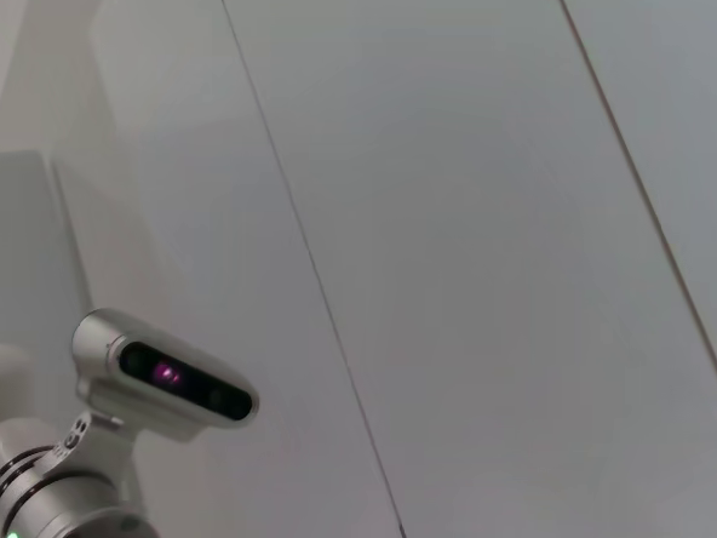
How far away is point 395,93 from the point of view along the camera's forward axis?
2.093 ft

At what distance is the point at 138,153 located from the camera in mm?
1085

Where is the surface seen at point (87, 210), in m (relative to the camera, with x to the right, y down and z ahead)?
(-0.476, -0.103, 1.298)

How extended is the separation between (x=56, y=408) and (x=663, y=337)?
47.42 inches

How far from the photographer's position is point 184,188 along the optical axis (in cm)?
98.6

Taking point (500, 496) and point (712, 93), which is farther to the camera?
point (500, 496)

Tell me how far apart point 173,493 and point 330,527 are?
451 mm

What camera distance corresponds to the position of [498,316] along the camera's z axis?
0.585 metres

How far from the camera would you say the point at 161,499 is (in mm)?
1233

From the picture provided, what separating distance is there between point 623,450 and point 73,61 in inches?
42.43

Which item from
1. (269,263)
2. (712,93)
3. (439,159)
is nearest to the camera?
(712,93)

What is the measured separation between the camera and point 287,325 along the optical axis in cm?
84.0

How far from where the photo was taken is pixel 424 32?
59.9 centimetres

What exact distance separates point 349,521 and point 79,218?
2.707ft

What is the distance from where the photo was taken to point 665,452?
490mm

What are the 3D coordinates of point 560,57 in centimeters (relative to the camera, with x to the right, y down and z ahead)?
(13.8, -14.5, 50.6)

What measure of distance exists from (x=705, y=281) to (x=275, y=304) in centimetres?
50.8

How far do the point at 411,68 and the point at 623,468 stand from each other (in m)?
0.353

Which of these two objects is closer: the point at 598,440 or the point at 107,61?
the point at 598,440

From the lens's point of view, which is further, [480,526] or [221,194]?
[221,194]

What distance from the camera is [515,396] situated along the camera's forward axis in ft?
1.915

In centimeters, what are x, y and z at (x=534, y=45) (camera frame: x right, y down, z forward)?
(12.4, -15.8, 52.0)

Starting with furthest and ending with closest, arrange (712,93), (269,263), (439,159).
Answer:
(269,263) > (439,159) > (712,93)
